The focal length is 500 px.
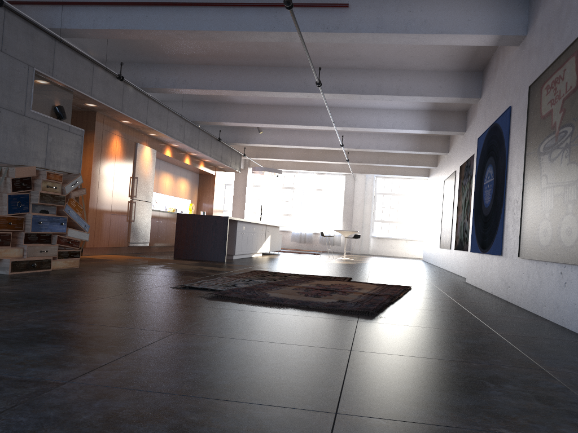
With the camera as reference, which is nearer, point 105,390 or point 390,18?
point 105,390

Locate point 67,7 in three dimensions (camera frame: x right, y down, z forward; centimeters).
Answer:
(-358, -324, 736)

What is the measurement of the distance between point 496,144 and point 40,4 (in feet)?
23.4

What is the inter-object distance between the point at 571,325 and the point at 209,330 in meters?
3.17

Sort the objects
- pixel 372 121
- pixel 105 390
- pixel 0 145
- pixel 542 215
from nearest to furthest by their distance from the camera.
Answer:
pixel 105 390
pixel 542 215
pixel 0 145
pixel 372 121

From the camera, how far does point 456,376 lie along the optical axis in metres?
2.56

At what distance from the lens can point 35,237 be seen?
20.2ft

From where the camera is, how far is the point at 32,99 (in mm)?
6916

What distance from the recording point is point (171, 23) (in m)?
7.14

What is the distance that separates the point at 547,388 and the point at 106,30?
7367 mm

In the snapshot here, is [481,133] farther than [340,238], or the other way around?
[340,238]

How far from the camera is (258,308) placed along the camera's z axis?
441 centimetres

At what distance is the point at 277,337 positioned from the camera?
3.21 meters

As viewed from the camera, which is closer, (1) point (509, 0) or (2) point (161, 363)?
(2) point (161, 363)

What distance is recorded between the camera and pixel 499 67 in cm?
794

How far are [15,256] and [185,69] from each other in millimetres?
5678

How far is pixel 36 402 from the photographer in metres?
1.79

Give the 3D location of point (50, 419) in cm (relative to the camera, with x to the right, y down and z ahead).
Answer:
(-85, 63, 165)

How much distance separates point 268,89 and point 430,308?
6249 mm

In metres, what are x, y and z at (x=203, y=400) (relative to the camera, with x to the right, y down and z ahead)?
(-0.41, 0.67, 1.93)

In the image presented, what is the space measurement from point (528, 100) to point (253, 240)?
849 centimetres

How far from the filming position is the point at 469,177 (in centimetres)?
1117

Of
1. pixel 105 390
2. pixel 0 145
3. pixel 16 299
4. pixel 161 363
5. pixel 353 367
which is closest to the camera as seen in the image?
pixel 105 390
